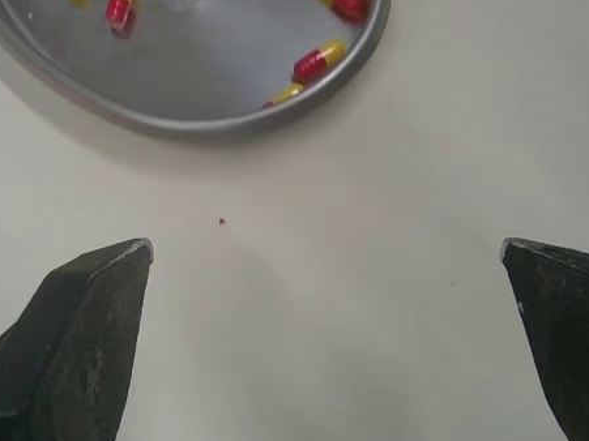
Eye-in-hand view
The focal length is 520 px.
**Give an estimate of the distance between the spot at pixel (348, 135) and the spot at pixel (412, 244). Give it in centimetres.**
4.4

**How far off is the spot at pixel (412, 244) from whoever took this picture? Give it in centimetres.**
17.2

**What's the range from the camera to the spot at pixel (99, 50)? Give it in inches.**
7.3

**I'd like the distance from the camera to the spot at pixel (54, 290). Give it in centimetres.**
7.1

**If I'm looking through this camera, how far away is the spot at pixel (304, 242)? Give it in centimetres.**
17.2

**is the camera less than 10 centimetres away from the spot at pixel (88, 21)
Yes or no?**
No.

